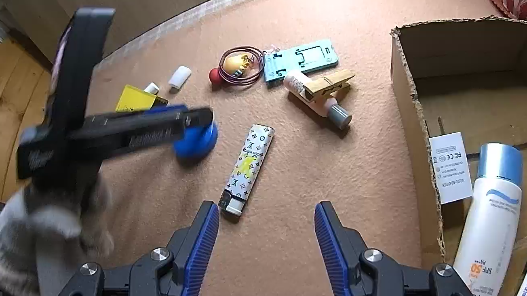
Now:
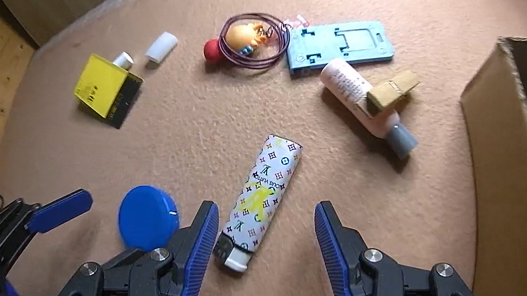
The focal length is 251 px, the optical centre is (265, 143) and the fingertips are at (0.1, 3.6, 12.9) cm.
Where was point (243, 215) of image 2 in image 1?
[237, 175]
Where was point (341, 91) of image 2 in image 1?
[296, 90]
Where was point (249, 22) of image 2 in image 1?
[238, 53]
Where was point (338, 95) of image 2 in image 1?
[295, 93]
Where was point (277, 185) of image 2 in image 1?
[258, 153]
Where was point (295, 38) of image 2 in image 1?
[268, 60]
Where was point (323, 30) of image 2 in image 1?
[288, 52]
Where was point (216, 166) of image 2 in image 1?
[221, 150]
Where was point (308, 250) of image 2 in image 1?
[282, 197]
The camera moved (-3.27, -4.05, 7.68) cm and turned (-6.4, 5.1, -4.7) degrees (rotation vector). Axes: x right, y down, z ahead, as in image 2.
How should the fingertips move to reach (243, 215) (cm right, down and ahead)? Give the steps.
Same point in image 1: (237, 175)
Lens distortion: small
Without the rotation = (237, 175) rotated by (6.4, -5.1, 4.7) degrees = (213, 144)
Parallax in y = 144 − 215 = -71 px
Pixels from centre = 144 − 143 = 1 px
Depth = (focal length × move down − pixels from centre × move ahead) ÷ parallax = (251 × (-4.05) − 1 × 7.68) ÷ (-71) = (-1016.55 − 7.68) ÷ (-71) = -1024.23 ÷ (-71) = 14.4 cm
Right of the camera = (x − centre x) × depth ÷ focal length = (243 − 265) × 14.4 ÷ 251 = -1.3 cm
Down from the camera = (y − centre y) × depth ÷ focal length = (215 − 143) × 14.4 ÷ 251 = 4.1 cm
Offset = (right, down, depth) − fingertips = (-1.3, 4.1, 14.4) − (0.1, 3.6, 12.9) = (-1.4, 0.5, 1.5) cm
Between the fingers? maybe
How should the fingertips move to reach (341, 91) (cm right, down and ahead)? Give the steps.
Same point in image 1: (296, 90)
Lens distortion: small
Without the rotation = (296, 90) rotated by (6.4, -5.1, 4.7) degrees = (280, 62)
Parallax in x = 280 − 341 = -61 px
Pixels from centre = 280 − 265 = 15 px
Depth = (focal length × move right − pixels from centre × move ahead) ÷ parallax = (251 × (-3.27) − 15 × 7.68) ÷ (-61) = (-820.77 − 115.2) ÷ (-61) = -935.97 ÷ (-61) = 15.3 cm
Right of the camera ≈ 4.8 cm
Down from the camera ≈ -3.3 cm
Offset = (right, down, depth) − fingertips = (4.8, -3.3, 15.3) − (0.1, 3.6, 12.9) = (4.7, -6.9, 2.4) cm
Between the fingers? no
